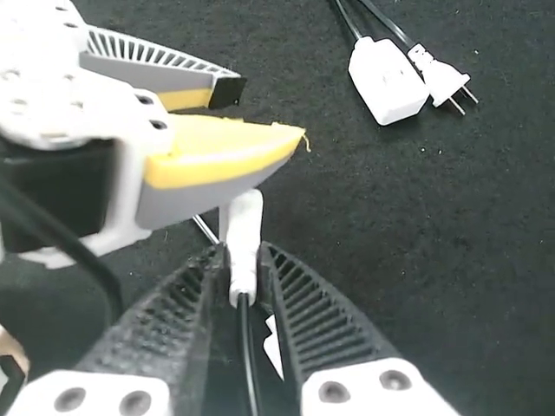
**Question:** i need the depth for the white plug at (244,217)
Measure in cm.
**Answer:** Depth: 13.1 centimetres.

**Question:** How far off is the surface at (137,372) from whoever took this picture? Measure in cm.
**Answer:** About 7.7 centimetres.

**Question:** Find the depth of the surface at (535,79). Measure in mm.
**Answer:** 248 millimetres, roughly.

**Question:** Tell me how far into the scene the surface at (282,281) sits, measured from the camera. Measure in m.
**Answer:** It's 0.111 metres away.

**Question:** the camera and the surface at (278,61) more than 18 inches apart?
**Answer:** No.

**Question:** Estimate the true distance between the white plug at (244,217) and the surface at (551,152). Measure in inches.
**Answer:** I get 7.9 inches.

